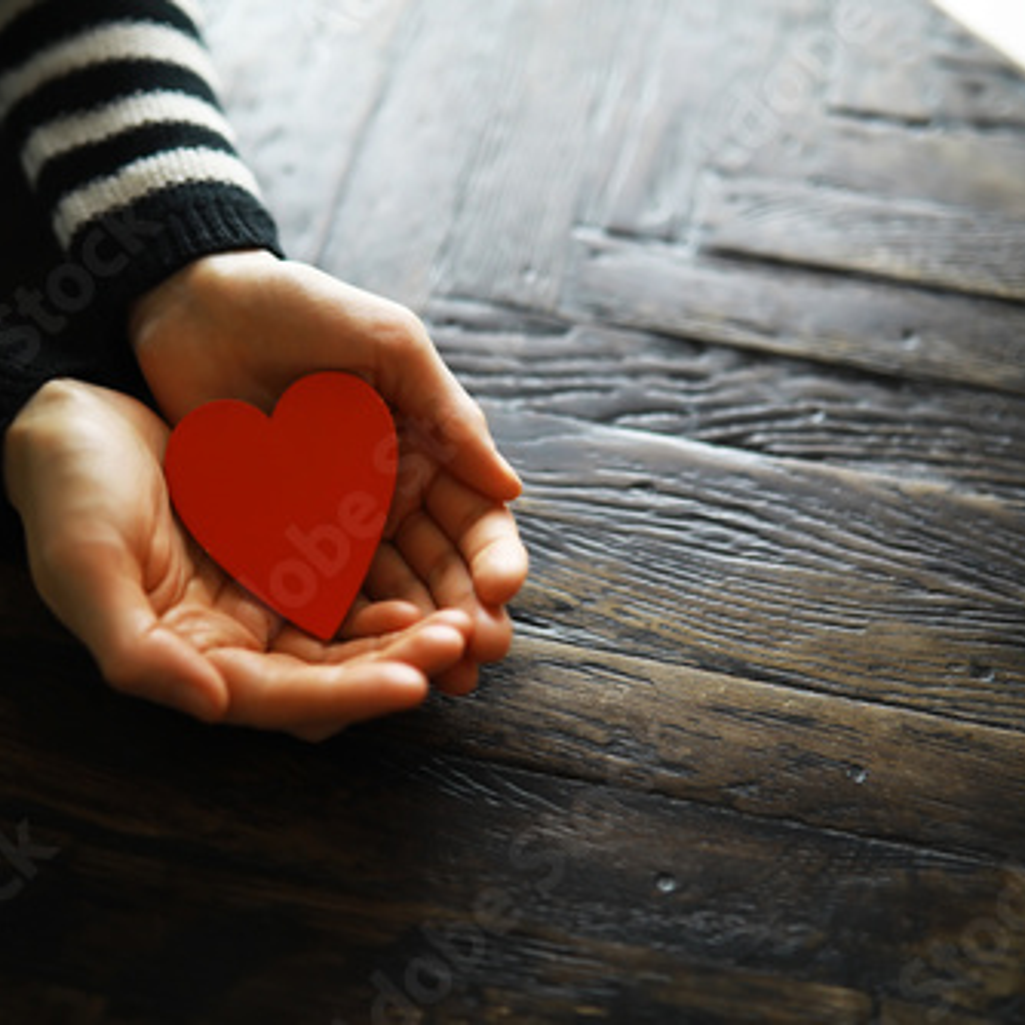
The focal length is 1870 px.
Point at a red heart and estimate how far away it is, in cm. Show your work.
Position in the image: (290, 492)
Opposite edges: (283, 394), (311, 633)
Span in the image = √((311 − 283)² + (633 − 394)²) = 241 px
Actual span ≈ 7.3 cm
Distance from the camera = focal length × actual span ÷ span in the image = 1870 × 7.3 ÷ 241 = 56.6 cm
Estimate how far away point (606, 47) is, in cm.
76.6
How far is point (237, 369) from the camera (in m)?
0.60
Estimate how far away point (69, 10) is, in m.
0.66
